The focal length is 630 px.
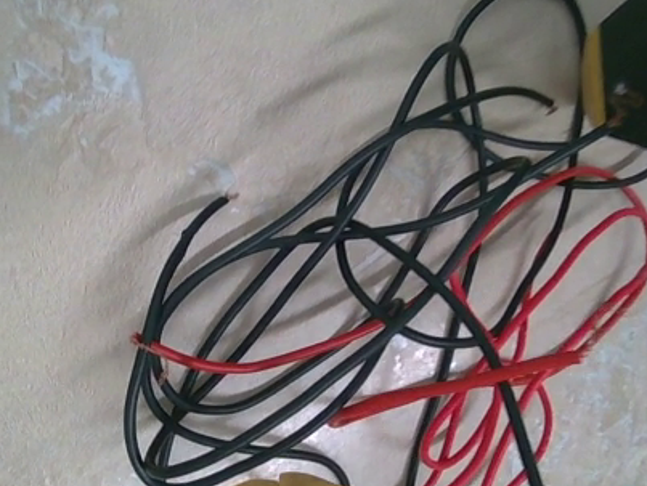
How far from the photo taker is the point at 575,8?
0.250m

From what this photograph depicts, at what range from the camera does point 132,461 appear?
18.4cm

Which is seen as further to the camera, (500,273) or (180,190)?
(500,273)

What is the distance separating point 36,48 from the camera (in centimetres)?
17.7

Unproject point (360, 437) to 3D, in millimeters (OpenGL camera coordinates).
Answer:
(13, -69, -222)

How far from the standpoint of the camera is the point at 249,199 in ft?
0.668

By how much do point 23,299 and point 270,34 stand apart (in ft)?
0.373

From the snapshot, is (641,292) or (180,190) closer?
(180,190)

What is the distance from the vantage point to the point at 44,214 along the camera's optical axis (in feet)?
0.588

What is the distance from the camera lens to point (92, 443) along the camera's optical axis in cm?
18.6

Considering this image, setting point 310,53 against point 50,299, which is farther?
point 310,53

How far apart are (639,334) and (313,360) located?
148mm

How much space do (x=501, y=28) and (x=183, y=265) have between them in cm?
14.6

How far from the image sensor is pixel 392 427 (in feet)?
0.743

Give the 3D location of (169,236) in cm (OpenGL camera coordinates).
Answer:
(-4.8, 0.2, -19.4)

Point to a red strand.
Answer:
(565, 263)

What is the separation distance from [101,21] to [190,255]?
7.5 cm

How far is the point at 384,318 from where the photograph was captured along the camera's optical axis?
220 millimetres
